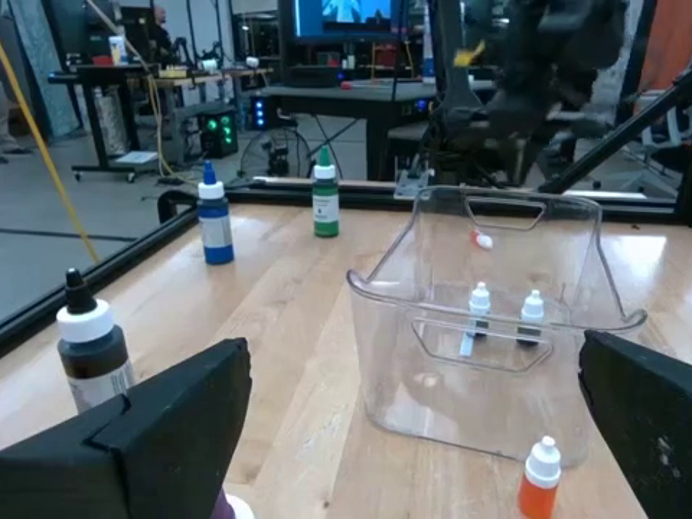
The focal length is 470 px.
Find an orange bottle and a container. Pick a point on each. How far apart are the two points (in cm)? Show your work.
Orange bottle: at (542, 463), depth ≈ 23.3 cm
Container: at (485, 402), depth ≈ 28.1 cm
Gap in the image plane ≈ 2.4 cm
Depth gap = 28.1 - 23.3 = 4.8 cm
Distance = √(gap in the image plane² + depth gap²) = √(2.4² + 4.8²) = 5.4 cm
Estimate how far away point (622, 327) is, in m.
0.23
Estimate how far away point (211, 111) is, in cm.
404.7
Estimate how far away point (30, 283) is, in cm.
222.4
